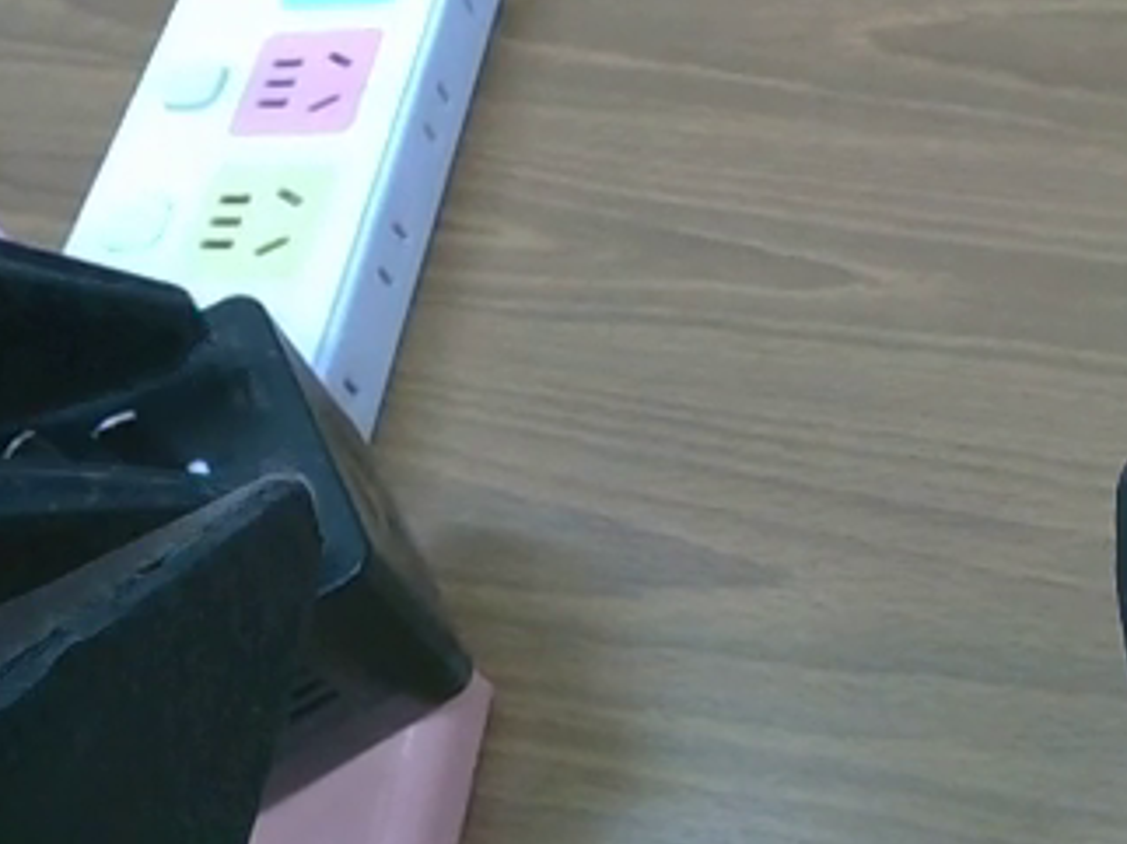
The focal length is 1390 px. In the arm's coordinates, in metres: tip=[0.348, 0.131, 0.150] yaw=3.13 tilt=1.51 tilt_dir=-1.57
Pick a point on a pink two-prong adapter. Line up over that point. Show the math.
Pink two-prong adapter: pixel (365, 821)
Where the gripper would land: (867, 840)
Error right in the image ≈ -0.085 m
Error up in the image ≈ 0.000 m
Image right, in the arm's axes = (cos(yaw), sin(yaw)) = (cos(3.13), sin(3.13)) = (-1.000, 0.012)
Image up, in the arm's axes = (-sin(yaw), cos(yaw)) = (-0.012, -1.000)
Move = error right * image right + error up * image up = -0.085 * (-1.000, 0.012) + 0.000 * (-0.012, -1.000) = (0.085, -0.001) m
Goal = tip + move = (0.348, 0.131) + (0.085, -0.001) = (0.433, 0.130) m
Distance to move = sqrt(0.085^2 + (-0.001)^2) = 0.085 m
Lined up before moving (within 0.02 m)? 0.085 >= 0.02, so no
